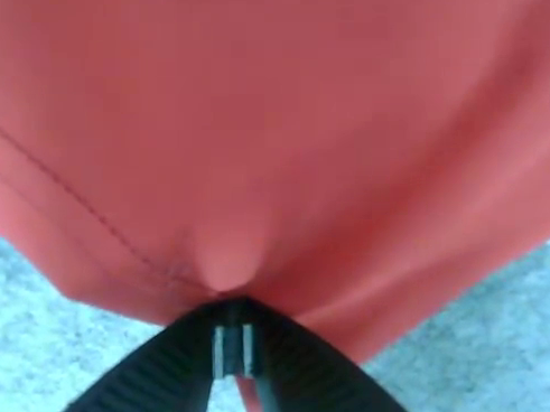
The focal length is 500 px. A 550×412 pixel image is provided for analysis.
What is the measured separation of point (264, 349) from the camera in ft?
0.35

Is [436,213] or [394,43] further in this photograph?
[436,213]

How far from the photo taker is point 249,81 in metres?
0.10

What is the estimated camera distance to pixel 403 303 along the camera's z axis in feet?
0.42

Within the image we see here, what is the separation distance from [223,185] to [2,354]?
6.5 cm

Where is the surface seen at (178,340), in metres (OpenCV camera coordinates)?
(-0.021, 0.029, 0.108)

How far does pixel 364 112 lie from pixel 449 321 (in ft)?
0.20

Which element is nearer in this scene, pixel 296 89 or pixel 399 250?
pixel 296 89

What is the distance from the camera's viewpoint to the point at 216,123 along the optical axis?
0.330ft

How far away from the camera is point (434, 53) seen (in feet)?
0.32

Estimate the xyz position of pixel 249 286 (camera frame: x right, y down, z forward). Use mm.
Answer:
(-6, 20, 123)

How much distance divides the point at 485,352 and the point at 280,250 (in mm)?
68

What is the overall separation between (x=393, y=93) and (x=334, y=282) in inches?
1.88

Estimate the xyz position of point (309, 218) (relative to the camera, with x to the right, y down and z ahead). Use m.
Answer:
(0.008, 0.003, 0.118)

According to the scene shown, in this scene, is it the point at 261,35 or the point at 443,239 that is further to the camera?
the point at 443,239

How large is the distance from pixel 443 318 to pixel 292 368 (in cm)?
5.0

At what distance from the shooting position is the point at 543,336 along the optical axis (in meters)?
0.14

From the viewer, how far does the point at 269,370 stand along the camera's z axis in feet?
0.33

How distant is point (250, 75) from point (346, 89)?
0.063 feet

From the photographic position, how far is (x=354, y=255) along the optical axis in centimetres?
12.3

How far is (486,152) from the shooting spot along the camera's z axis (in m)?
0.11
